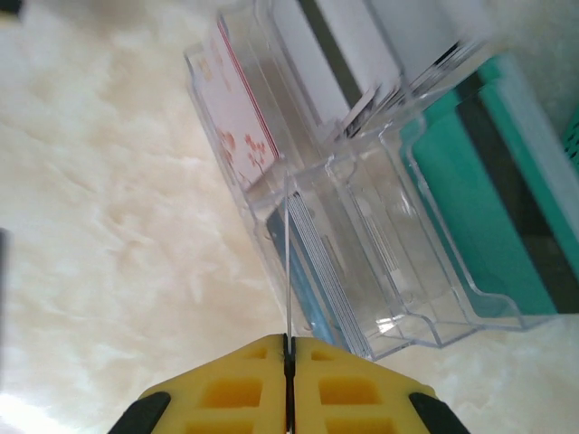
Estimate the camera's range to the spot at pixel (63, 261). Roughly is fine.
about 0.21 metres
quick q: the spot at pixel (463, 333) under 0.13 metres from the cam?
nope
